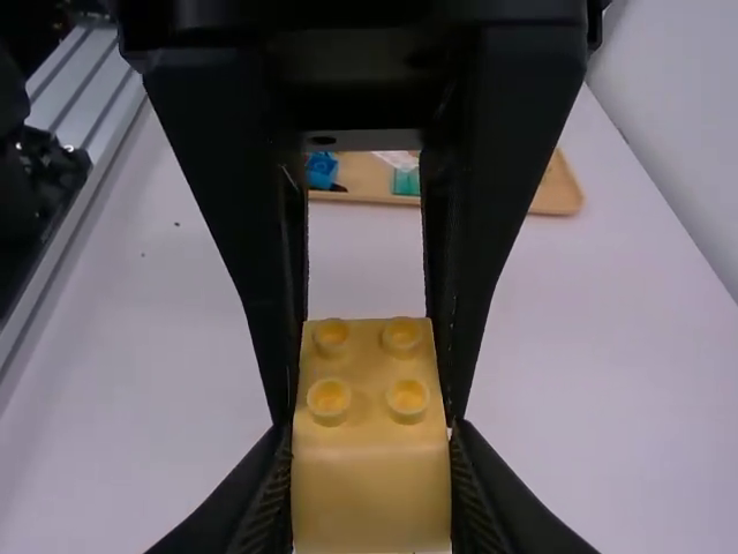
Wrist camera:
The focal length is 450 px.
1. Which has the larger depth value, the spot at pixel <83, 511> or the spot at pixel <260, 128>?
spot at pixel <83, 511>
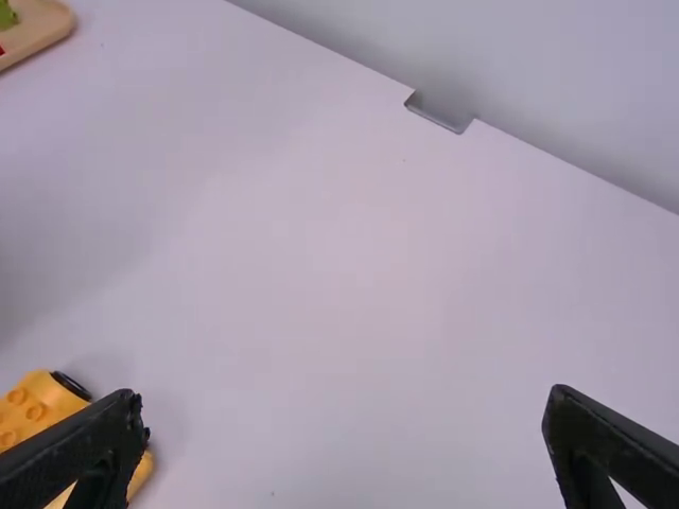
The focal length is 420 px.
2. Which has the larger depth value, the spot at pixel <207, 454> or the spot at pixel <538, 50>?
spot at pixel <538, 50>
